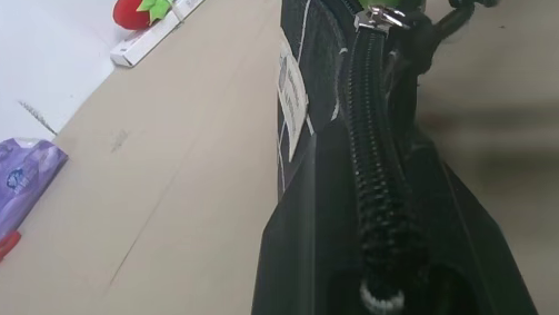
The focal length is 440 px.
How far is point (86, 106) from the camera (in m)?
0.64
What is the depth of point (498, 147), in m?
0.17
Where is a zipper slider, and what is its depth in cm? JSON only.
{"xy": [376, 18], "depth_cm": 10.0}
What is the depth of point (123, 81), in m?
0.62
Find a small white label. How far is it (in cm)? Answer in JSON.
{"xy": [297, 105], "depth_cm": 14.7}
